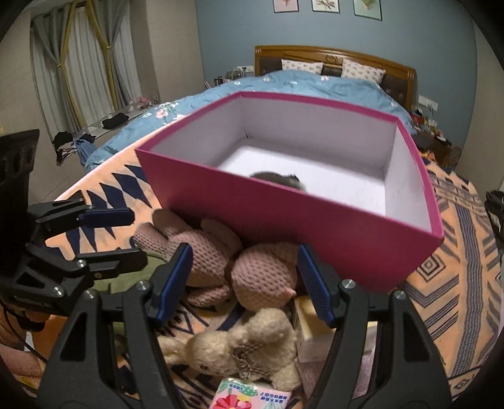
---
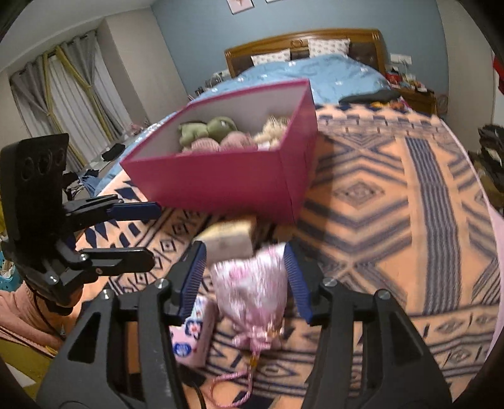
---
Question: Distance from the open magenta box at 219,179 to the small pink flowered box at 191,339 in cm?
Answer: 16.0 centimeters.

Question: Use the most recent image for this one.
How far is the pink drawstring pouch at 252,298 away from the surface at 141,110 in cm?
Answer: 260.6 centimeters.

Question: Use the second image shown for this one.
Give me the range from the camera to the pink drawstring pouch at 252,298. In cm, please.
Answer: 13.9 centimeters.

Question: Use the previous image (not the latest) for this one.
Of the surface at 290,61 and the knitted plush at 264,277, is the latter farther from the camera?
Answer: No.

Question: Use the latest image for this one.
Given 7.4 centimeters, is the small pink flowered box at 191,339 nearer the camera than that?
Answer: No.

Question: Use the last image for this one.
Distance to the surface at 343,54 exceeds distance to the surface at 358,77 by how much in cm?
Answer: 19.3 centimeters.

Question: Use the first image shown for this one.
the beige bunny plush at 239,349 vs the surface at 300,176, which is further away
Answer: The surface at 300,176.

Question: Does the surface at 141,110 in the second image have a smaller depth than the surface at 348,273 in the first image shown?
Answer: No.

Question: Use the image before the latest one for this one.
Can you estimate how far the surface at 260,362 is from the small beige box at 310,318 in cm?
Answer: 4.5 centimeters.

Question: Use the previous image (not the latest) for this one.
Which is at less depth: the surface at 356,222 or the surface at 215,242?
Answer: The surface at 356,222.

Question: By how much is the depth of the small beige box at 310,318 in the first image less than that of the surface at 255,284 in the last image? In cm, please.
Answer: 4.0 centimeters.

